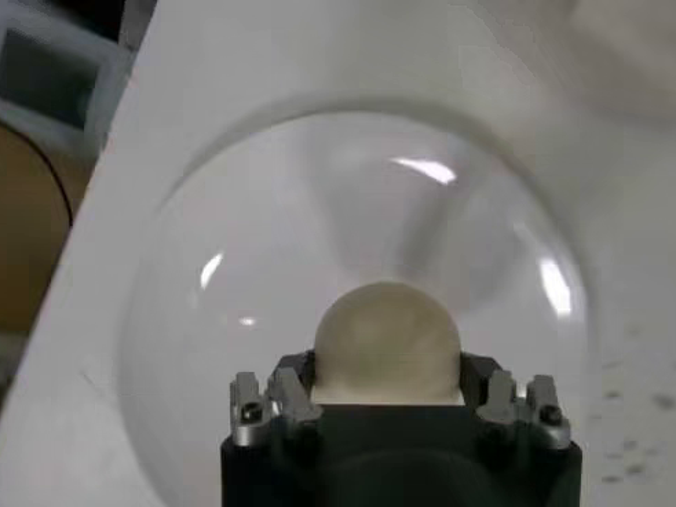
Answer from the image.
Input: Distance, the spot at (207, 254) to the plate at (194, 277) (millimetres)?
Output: about 18 millimetres
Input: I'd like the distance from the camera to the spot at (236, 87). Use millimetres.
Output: about 313 millimetres
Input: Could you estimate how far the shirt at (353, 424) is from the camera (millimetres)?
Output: not in view
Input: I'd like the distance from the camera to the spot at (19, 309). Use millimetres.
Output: about 1023 millimetres
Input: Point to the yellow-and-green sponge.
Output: no yellow-and-green sponge in this image
